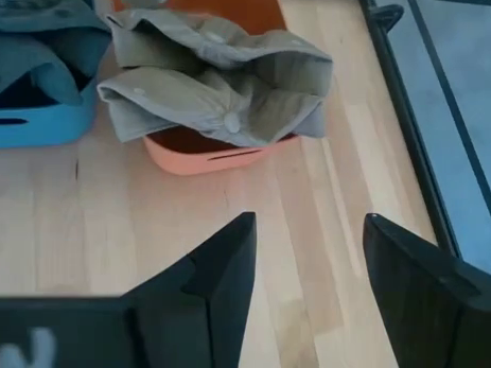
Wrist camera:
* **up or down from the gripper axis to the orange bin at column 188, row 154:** down
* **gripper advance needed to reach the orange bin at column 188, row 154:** 22.0 centimeters
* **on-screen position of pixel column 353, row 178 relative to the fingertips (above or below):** above
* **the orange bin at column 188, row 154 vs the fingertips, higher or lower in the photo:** higher
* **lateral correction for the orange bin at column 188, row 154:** left
